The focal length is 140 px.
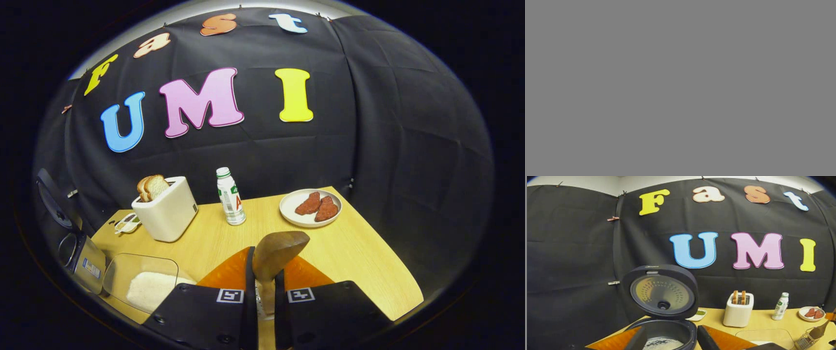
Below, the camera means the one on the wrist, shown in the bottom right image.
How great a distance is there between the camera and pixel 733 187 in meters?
0.81

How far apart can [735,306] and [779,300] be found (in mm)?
291

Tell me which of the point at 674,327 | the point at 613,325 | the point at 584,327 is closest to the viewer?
the point at 674,327

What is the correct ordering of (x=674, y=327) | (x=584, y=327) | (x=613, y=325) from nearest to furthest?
(x=674, y=327) < (x=584, y=327) < (x=613, y=325)

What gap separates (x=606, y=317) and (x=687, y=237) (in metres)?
1.04

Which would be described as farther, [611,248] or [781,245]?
[611,248]

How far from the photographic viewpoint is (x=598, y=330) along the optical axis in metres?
0.84

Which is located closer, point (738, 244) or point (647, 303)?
point (647, 303)

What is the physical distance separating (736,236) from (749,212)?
0.802 feet

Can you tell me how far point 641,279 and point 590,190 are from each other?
1144 mm

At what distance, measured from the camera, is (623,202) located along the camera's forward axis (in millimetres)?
1056

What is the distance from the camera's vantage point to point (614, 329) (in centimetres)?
100.2

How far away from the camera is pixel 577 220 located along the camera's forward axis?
2.457 feet

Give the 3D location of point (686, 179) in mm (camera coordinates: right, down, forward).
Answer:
(62, -855, 956)

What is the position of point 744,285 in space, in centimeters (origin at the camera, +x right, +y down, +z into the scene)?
(44.9, 16.7, 84.0)

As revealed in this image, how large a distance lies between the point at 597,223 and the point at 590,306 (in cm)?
79.5

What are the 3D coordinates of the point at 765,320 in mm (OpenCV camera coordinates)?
(516, 364, 603)

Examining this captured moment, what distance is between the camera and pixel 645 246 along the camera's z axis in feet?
3.27

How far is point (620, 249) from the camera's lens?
1070 millimetres

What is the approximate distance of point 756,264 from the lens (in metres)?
0.81

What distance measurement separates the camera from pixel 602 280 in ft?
3.18

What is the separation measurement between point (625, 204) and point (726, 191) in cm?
88.2

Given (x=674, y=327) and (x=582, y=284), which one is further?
(x=582, y=284)
